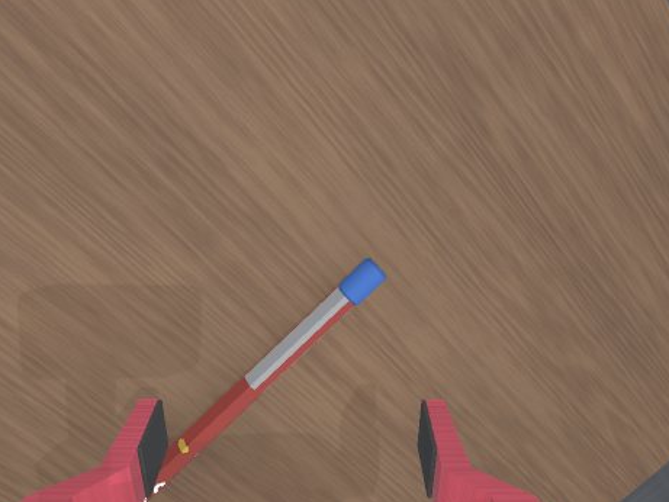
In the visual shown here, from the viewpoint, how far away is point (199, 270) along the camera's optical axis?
182mm

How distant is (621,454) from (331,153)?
189 mm

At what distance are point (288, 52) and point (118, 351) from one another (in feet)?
0.359

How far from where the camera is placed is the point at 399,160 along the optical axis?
185mm

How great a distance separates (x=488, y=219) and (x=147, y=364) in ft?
0.417

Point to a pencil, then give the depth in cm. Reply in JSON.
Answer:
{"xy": [270, 369], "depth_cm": 18.8}

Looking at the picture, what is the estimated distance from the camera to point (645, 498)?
261 mm

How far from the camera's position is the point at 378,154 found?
0.599 feet

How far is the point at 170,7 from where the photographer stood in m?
0.157

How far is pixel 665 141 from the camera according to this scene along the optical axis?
0.203 m

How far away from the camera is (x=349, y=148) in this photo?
0.180m

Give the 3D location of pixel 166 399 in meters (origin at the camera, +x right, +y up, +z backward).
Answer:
(-0.058, -0.051, -0.194)

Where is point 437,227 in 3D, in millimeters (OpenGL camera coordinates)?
(35, 8, -195)

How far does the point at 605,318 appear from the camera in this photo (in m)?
0.223

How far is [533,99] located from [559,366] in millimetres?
106
